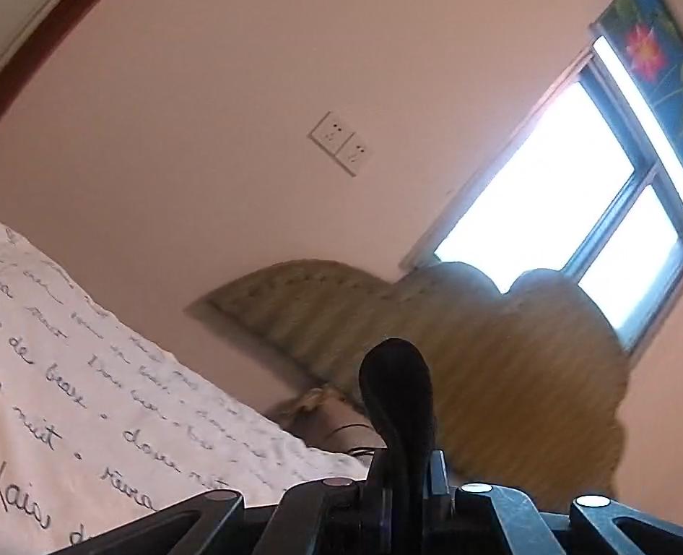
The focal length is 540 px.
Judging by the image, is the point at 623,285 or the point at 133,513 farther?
the point at 623,285

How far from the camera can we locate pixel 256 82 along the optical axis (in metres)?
1.287

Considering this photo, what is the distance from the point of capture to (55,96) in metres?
1.121

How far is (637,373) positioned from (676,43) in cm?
137.9

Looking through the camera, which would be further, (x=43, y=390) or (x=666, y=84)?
(x=666, y=84)

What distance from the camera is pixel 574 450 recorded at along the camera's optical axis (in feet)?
6.212

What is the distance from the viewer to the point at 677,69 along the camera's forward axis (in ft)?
5.697

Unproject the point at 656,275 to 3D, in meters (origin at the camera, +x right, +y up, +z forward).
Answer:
(1.313, 0.036, 2.009)

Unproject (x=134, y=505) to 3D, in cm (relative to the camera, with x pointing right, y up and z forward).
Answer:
(-12.0, -12.3, 27.1)

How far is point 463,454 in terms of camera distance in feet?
5.584

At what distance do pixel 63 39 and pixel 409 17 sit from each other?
905 mm

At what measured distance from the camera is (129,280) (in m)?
1.278

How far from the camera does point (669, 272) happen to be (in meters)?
2.037

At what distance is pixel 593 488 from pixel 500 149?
1.484 meters

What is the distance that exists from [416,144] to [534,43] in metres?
0.546

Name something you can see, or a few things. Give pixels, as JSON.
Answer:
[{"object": "bright window", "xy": [566, 196]}]

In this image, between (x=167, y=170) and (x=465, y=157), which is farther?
(x=465, y=157)

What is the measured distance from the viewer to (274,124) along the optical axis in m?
1.326
